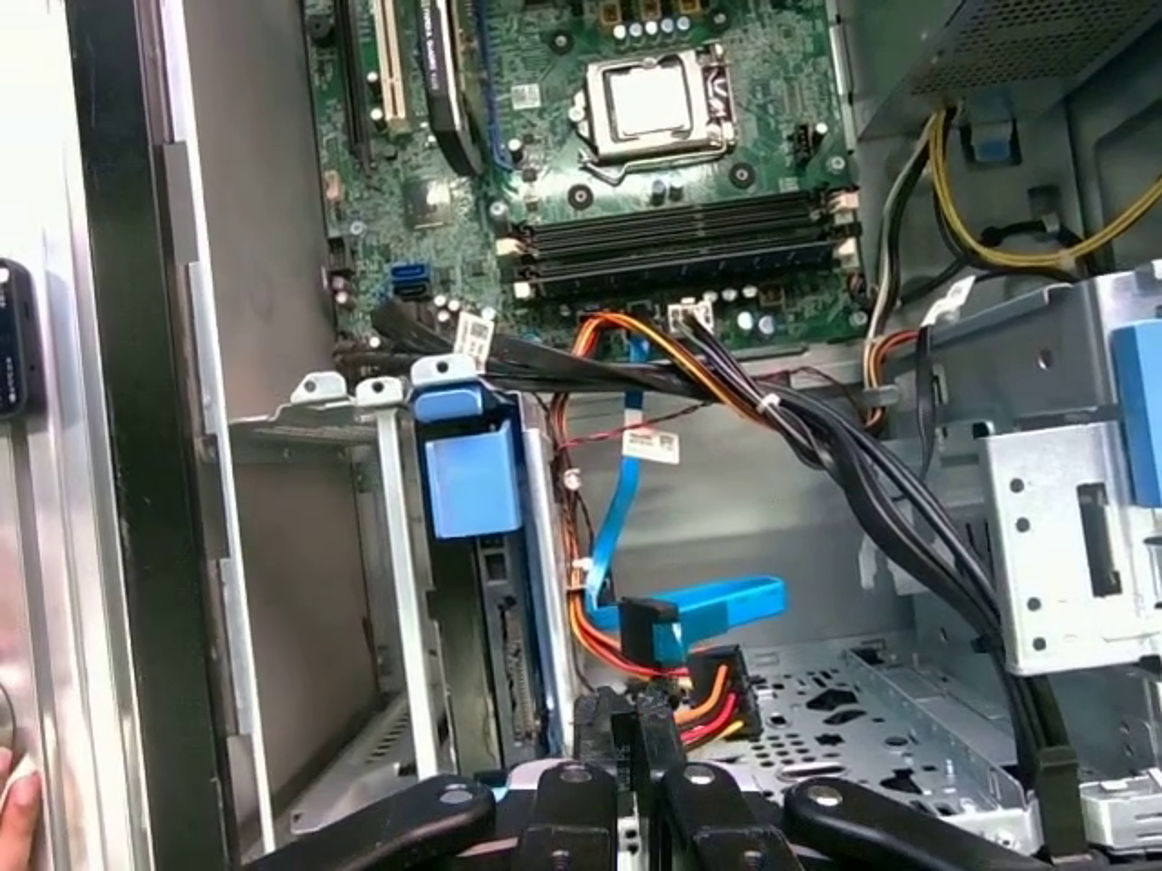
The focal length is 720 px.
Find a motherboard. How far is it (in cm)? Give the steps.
Position in the image: (541, 164)
Opposite edges: (322, 176), (852, 176)
Size in the image = 852 - 322 = 530 px
True size ≈ 24.4 cm
Distance from the camera = focal length · true size / size in the image = 720 · 24.4 / 530 = 33.1 cm
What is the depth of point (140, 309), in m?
0.18
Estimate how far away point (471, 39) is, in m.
0.29
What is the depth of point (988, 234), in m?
0.33
